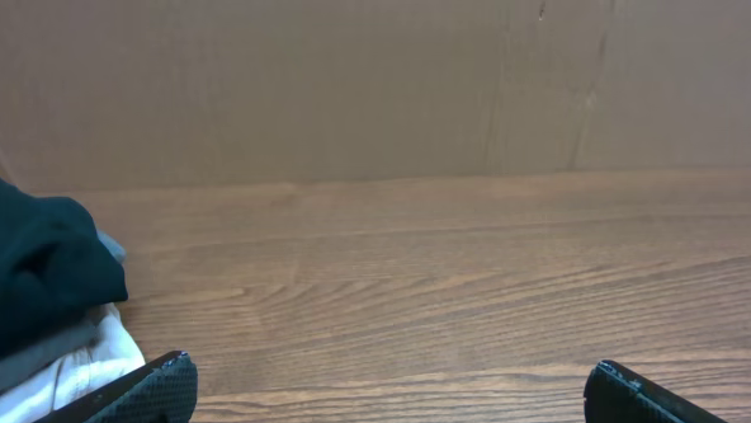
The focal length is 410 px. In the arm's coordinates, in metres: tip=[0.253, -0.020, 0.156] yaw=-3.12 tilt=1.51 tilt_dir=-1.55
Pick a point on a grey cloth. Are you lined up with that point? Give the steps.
Grey cloth: pixel (10, 369)
Where the gripper would land if lowered straight down: below the picture
Gap right in the picture ≈ -0.218 m
Gap up in the picture ≈ 0.099 m
Picture right, in the arm's axes = (cos(yaw), sin(yaw)) = (cos(-3.12), sin(-3.12)) = (-1.000, -0.022)
Picture up, in the arm's axes = (-sin(yaw), cos(yaw)) = (0.022, -1.000)
Move = gap right × picture right + gap up × picture up = -0.218 × (-1.000, -0.022) + 0.099 × (0.022, -1.000) = (0.220, -0.094) m
Target = tip + move = (0.253, -0.020) + (0.220, -0.094) = (0.473, -0.114) m
Distance to move = √(0.220² + (-0.094)²) = 0.239 m
Lined up (within 0.02 m)? 0.239 ≥ 0.02, so no
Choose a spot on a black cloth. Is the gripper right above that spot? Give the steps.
Black cloth: pixel (56, 275)
Where the gripper would land if lowered straight down: below the picture
Gap right in the picture ≈ -0.194 m
Gap up in the picture ≈ 0.126 m
Picture right, in the arm's axes = (cos(yaw), sin(yaw)) = (cos(-3.12), sin(-3.12)) = (-1.000, -0.022)
Picture up, in the arm's axes = (-sin(yaw), cos(yaw)) = (0.022, -1.000)
Move = gap right × picture right + gap up × picture up = -0.194 × (-1.000, -0.022) + 0.126 × (0.022, -1.000) = (0.197, -0.122) m
Target = tip + move = (0.253, -0.020) + (0.197, -0.122) = (0.450, -0.142) m
Distance to move = √(0.197² + (-0.122)²) = 0.232 m
Lined up (within 0.02 m)? 0.232 ≥ 0.02, so no
